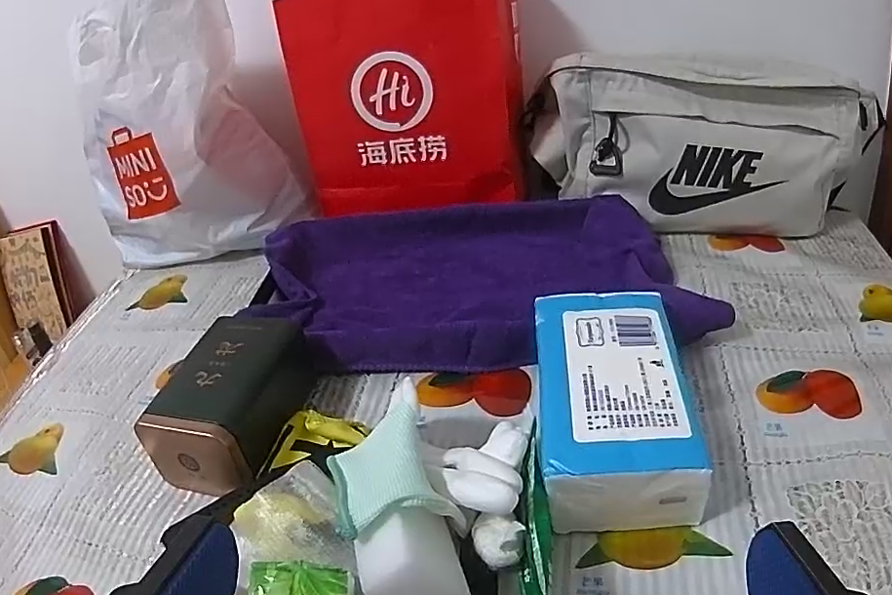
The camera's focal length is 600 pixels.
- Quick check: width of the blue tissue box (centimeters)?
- Roughly 8.9 cm.
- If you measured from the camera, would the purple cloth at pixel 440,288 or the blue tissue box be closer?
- The blue tissue box.
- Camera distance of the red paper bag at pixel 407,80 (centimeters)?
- I'd estimate 54.8 cm.
